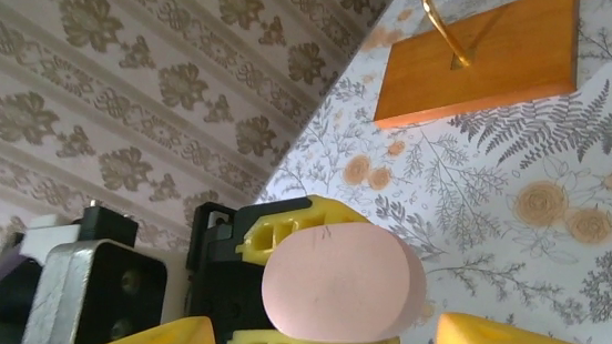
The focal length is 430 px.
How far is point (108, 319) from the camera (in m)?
0.148
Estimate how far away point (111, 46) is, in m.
0.545
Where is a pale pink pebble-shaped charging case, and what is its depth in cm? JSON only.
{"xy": [342, 284], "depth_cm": 14.6}
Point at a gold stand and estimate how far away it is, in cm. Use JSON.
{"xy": [483, 56], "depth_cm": 44.2}
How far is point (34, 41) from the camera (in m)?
0.502
